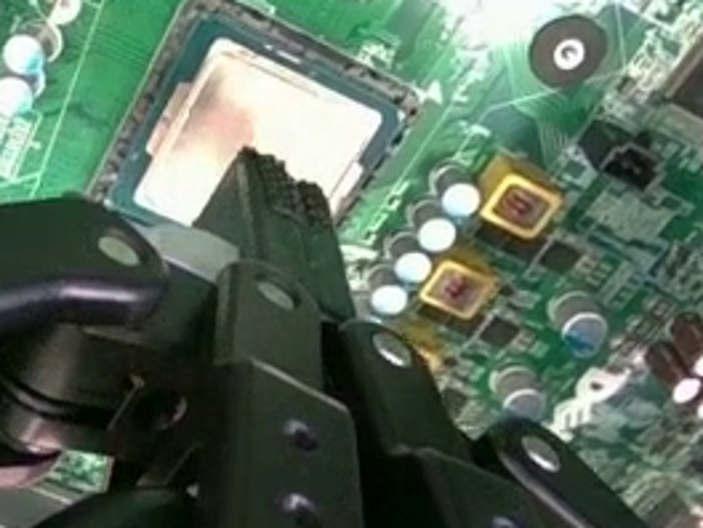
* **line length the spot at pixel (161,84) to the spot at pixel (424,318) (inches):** 3
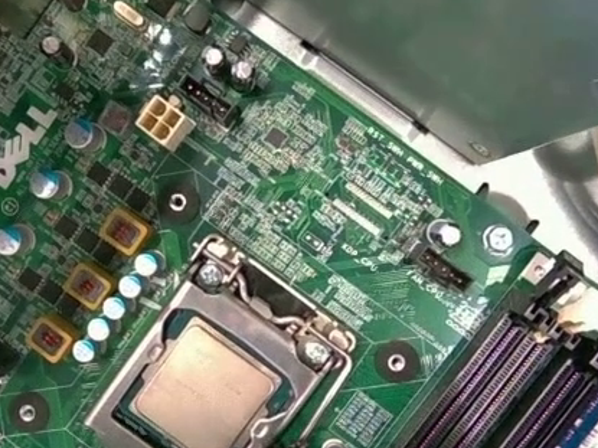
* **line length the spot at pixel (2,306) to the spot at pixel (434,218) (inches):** 5
